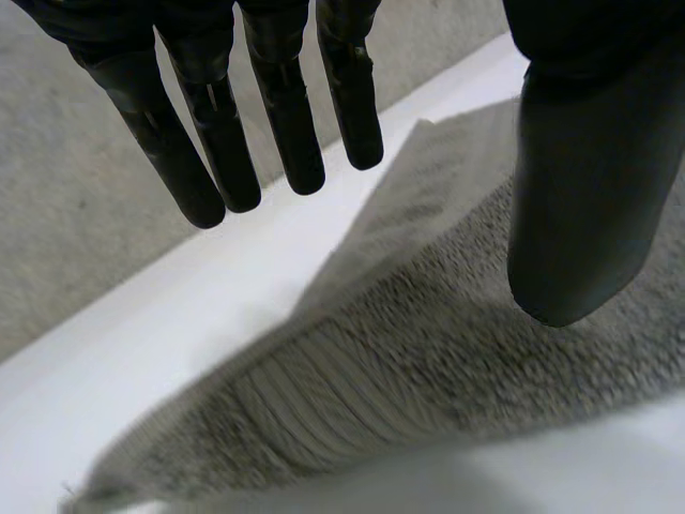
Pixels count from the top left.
1. How far from the camera would you say the spot at column 28, row 295 is? (in mm) Roughly is fine. Tell me briefly.
About 464 mm.
2. What's the distance from my viewpoint to the spot at column 191, row 341? (in mm) Roughly is fine. Tell me briefly.
Looks like 262 mm.
3. How far is the spot at column 108, row 372 from where the picture was taken? (in mm) Roughly is fine. Tell me briefly.
The camera is 284 mm from the spot at column 108, row 372.
4. What's the length of the vector from the spot at column 108, row 372 to the spot at column 28, row 295? (in mm) Roughly is fine. Tell me briefly.
approx 266 mm
